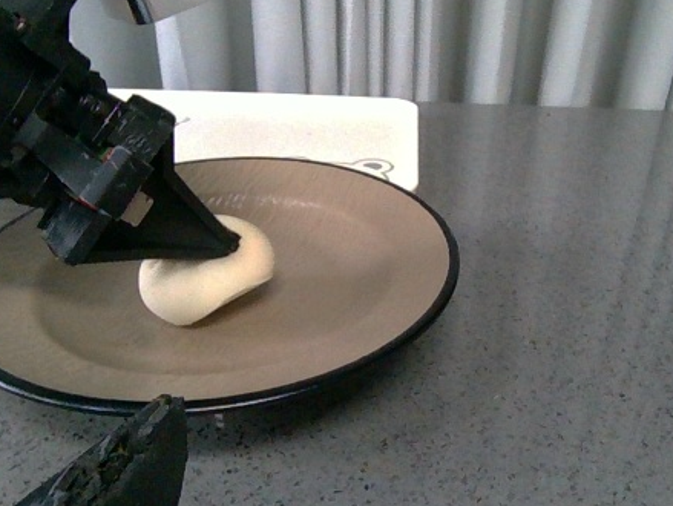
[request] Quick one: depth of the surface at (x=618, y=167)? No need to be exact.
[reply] about 52 centimetres
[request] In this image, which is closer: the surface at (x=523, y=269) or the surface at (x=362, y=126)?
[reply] the surface at (x=523, y=269)
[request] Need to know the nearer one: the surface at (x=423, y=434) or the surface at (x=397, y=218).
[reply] the surface at (x=423, y=434)
